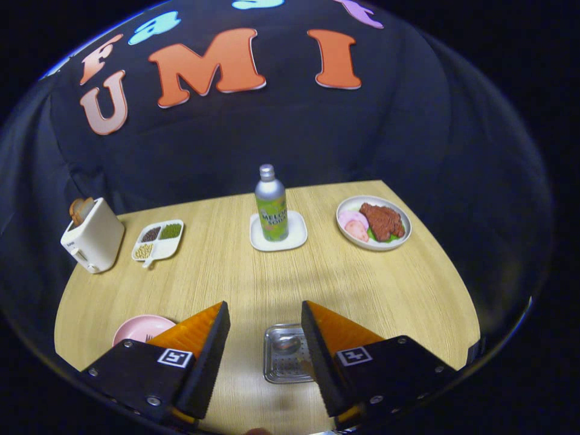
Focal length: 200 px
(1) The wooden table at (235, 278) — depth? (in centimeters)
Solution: around 38.8 centimeters
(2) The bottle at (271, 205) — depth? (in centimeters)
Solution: around 39.2 centimeters
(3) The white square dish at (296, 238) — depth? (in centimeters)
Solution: around 47.0 centimeters
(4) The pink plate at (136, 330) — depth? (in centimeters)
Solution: around 24.2 centimeters
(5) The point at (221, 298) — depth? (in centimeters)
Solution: around 34.6 centimeters
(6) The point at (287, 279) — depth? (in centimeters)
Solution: around 38.1 centimeters
